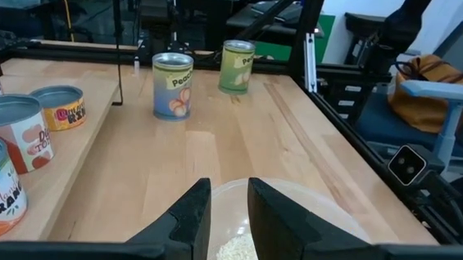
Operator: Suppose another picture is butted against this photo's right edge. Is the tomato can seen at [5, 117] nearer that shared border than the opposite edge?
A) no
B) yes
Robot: A
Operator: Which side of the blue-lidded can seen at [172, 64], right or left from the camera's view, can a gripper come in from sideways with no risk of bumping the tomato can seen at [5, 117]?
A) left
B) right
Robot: B
